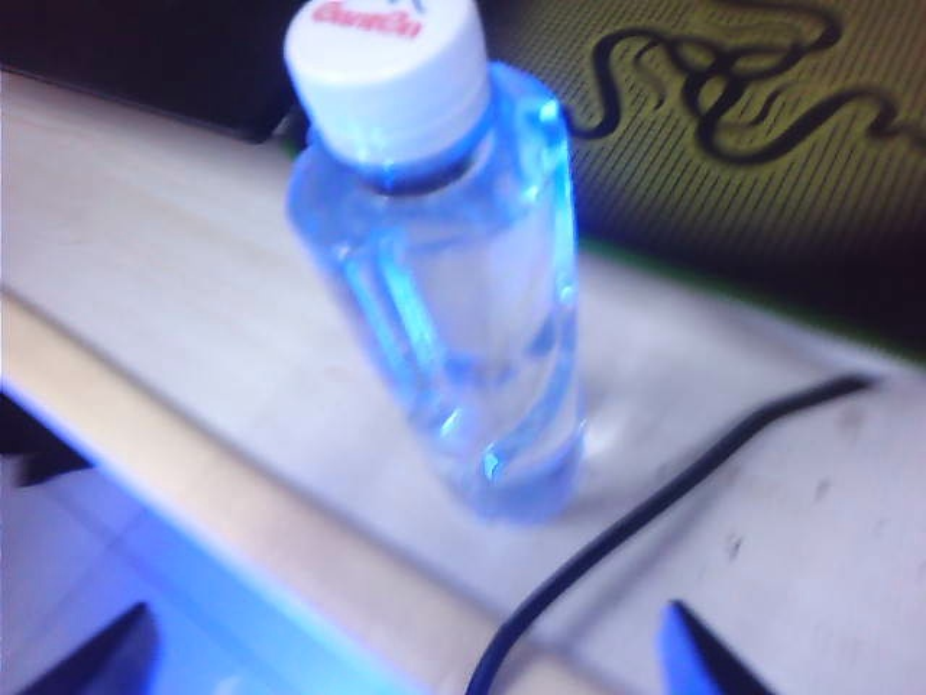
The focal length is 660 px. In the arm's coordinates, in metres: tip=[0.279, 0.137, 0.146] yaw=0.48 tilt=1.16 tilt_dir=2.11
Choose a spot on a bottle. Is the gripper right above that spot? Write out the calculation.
Bottle: at (450, 290)
Where the gripper would land: below the picture
Gap right in the picture ≈ 0.004 m
Gap up in the picture ≈ 0.055 m
Picture right, in the arm's axes = (cos(yaw), sin(yaw)) = (cos(0.48), sin(0.48)) = (0.887, 0.462)
Picture up, in the arm's axes = (-sin(yaw), cos(yaw)) = (-0.462, 0.887)
Move = gap right × picture right + gap up × picture up = 0.004 × (0.887, 0.462) + 0.055 × (-0.462, 0.887) = (-0.022, 0.051) m
New position = tip + move = (0.279, 0.137) + (-0.022, 0.051) = (0.257, 0.188) m
Length of the move = √((-0.022)² + 0.051²) = 0.056 m
Lined up (within 0.02 m)? 0.056 ≥ 0.02, so no
